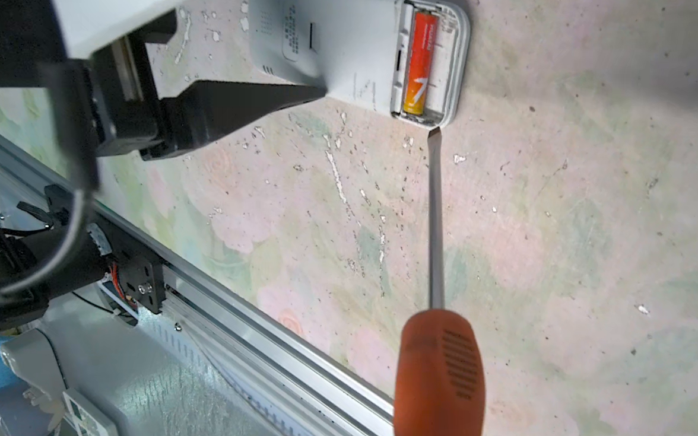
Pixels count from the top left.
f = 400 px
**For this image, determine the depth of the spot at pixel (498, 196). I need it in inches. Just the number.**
7.8

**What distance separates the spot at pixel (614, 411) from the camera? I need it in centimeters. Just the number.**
18.9

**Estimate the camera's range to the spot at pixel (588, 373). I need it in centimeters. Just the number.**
19.2

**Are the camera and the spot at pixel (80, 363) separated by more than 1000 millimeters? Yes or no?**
No.

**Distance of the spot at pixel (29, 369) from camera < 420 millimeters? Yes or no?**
No.

